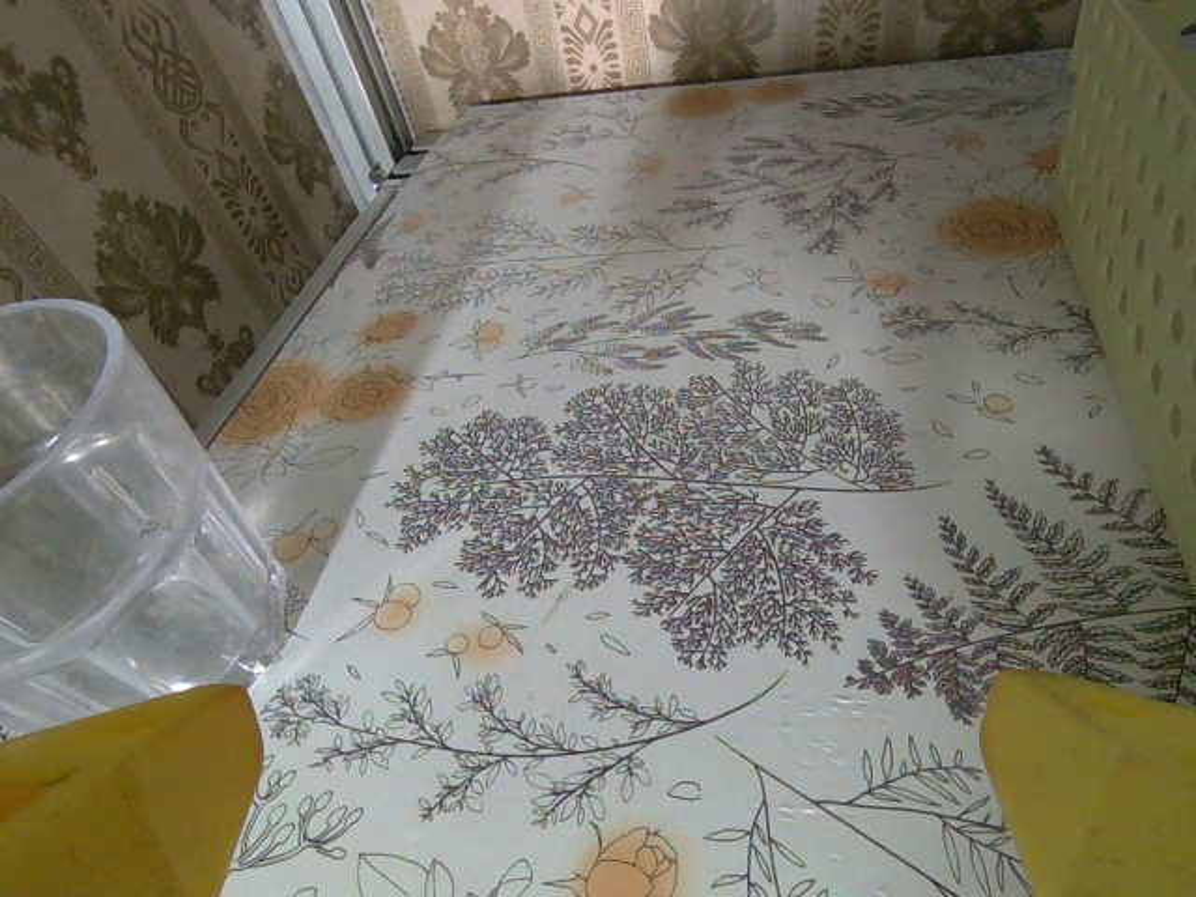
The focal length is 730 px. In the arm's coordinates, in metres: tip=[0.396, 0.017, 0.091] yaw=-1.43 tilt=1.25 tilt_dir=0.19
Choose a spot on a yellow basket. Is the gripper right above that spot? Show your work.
Yellow basket: pixel (1127, 172)
Spot straight below the gripper: (678, 880)
Error right in the picture ≈ 0.135 m
Error up in the picture ≈ 0.142 m
Picture right, in the arm's axes = (cos(yaw), sin(yaw)) = (cos(-1.43), sin(-1.43)) = (0.140, -0.990)
Picture up, in the arm's axes = (-sin(yaw), cos(yaw)) = (0.990, 0.140)
Move = error right × picture right + error up × picture up = 0.135 × (0.140, -0.990) + 0.142 × (0.990, 0.140) = (0.159, -0.114) m
New position = tip + move = (0.396, 0.017) + (0.159, -0.114) = (0.555, -0.097) m
Length of the move = √(0.159² + (-0.114)²) = 0.196 m
Lined up (within 0.02 m)? 0.196 ≥ 0.02, so no
